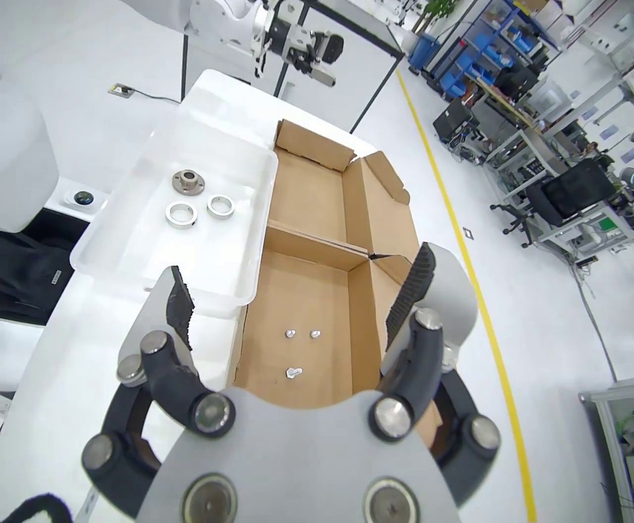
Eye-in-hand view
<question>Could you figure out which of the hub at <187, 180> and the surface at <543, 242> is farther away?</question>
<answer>the surface at <543, 242></answer>
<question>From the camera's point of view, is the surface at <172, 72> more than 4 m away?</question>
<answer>no</answer>
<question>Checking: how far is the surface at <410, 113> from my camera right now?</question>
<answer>3.40 m</answer>
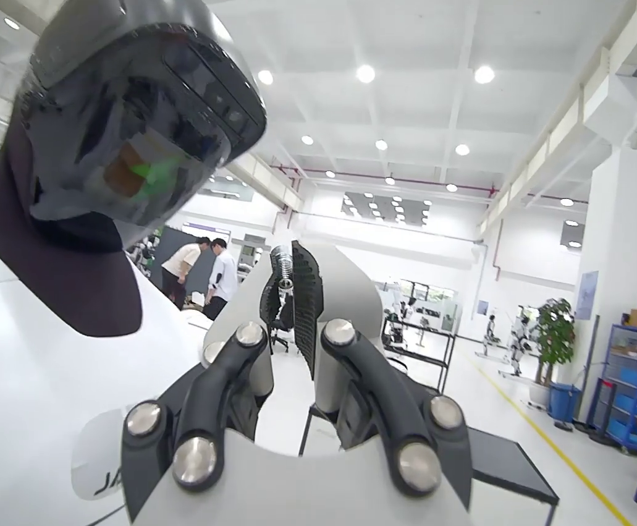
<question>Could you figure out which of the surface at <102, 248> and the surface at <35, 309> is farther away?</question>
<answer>the surface at <102, 248></answer>
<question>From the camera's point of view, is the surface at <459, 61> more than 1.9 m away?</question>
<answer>yes</answer>
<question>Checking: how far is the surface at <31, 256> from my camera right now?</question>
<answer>0.22 m</answer>
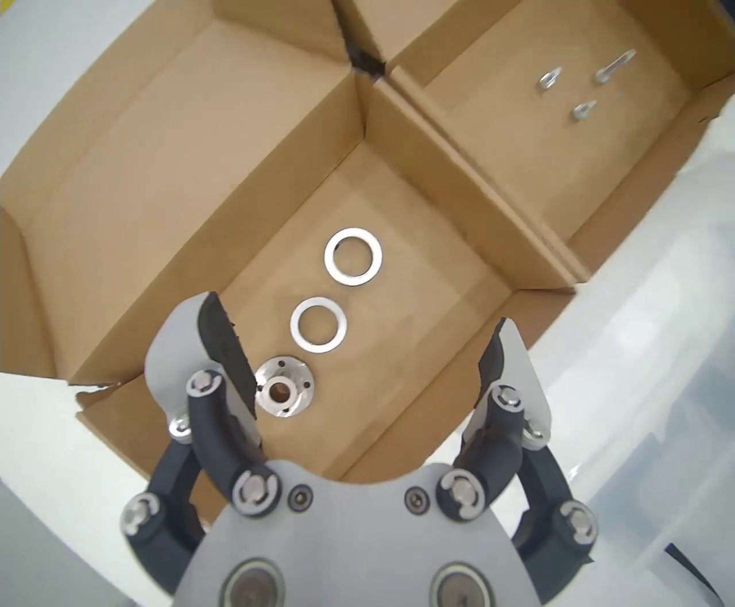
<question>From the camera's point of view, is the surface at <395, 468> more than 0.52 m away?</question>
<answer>no</answer>
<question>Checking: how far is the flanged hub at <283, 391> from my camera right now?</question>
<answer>0.25 m</answer>
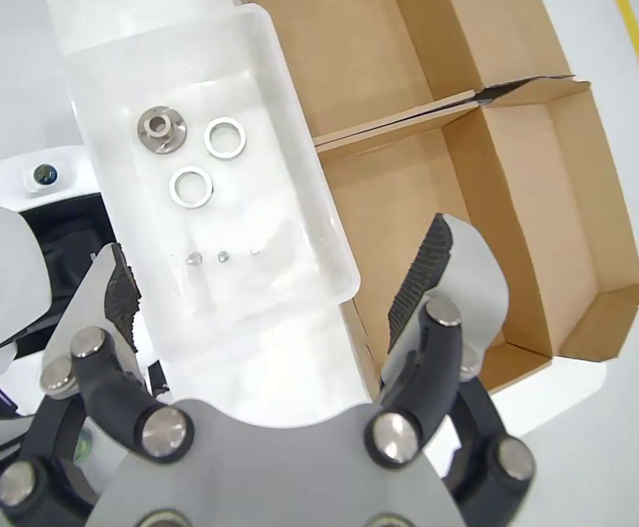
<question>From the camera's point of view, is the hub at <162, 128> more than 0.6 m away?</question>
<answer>no</answer>
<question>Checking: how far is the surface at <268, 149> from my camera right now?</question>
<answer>0.36 m</answer>
